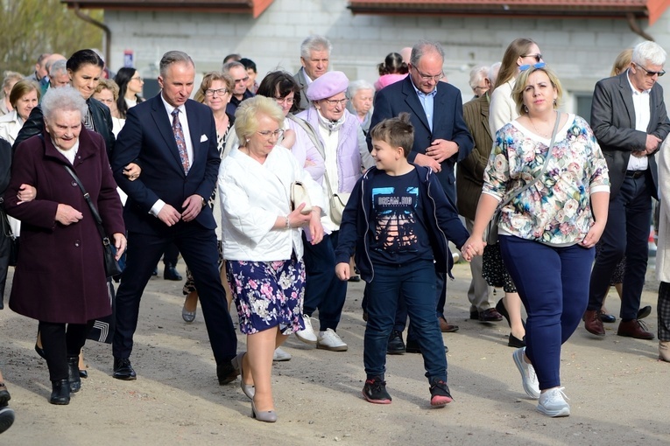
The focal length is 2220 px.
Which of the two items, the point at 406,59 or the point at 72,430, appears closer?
the point at 72,430

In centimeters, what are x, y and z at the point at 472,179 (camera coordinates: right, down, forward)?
(105, -33, 1696)

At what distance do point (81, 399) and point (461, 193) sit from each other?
527 cm

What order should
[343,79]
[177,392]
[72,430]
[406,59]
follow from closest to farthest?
[72,430] → [177,392] → [343,79] → [406,59]

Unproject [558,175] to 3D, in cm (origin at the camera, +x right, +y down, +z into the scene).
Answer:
(123, -26, 1220)

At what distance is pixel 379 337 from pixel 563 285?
1.11 m

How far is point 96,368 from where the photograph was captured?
1423cm

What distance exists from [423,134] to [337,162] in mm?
737

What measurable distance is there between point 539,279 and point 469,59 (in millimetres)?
28891

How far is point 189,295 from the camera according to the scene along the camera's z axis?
58.0 feet

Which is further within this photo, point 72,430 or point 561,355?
point 561,355

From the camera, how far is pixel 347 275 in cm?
1254

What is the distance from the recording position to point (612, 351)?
1599cm

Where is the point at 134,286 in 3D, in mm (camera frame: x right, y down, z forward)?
(-1226, 388, 13582)

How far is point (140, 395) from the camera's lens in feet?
42.5

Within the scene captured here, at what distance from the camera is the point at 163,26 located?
4364 cm

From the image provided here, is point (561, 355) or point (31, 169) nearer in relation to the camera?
point (31, 169)

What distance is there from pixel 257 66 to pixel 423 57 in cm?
2738

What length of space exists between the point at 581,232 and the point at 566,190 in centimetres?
27

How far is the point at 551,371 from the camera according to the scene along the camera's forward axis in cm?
1238

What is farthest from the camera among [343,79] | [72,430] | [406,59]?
[406,59]

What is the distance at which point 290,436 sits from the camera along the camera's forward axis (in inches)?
454

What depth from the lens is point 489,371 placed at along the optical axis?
14.6m
